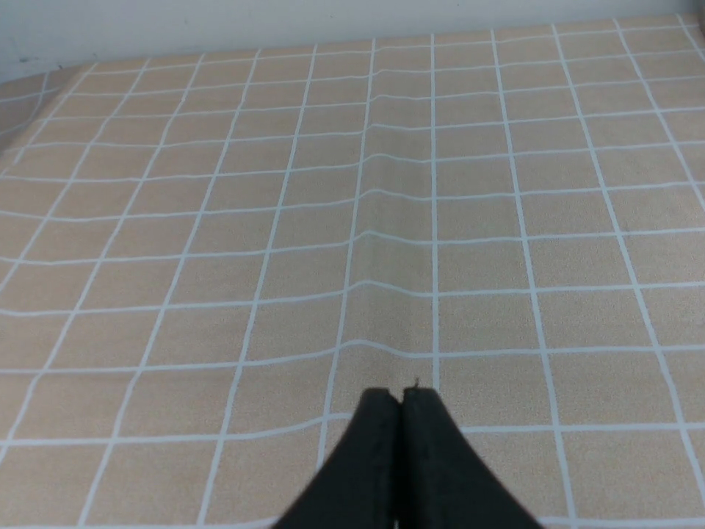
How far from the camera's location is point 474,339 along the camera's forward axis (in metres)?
0.289

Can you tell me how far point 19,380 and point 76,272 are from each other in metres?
0.069

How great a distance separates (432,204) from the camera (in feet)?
1.190

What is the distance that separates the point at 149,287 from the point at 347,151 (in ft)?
0.485

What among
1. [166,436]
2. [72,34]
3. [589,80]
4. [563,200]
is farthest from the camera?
[72,34]

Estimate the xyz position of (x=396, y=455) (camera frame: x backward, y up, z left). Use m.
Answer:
(-0.096, -0.028, -0.006)

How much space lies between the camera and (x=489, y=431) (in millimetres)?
254

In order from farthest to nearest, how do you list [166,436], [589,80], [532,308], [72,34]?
[72,34] > [589,80] > [532,308] > [166,436]

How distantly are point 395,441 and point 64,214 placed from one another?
1.117 ft

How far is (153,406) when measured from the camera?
0.914ft

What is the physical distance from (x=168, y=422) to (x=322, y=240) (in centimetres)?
12.3

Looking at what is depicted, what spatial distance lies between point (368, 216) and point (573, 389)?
0.147 m

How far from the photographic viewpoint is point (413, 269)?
326mm

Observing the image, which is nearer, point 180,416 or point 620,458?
point 620,458

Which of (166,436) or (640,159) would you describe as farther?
(640,159)

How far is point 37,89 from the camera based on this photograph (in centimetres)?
52.9

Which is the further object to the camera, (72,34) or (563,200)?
(72,34)

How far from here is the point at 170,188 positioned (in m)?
0.398

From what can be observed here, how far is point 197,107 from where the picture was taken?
46.7 cm

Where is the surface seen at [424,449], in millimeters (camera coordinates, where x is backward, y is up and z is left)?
(-92, -26, -10)

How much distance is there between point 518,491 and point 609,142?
241 millimetres

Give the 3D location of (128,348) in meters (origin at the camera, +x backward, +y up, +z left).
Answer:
(-0.305, -0.038, 0.101)

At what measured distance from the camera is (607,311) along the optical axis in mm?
294
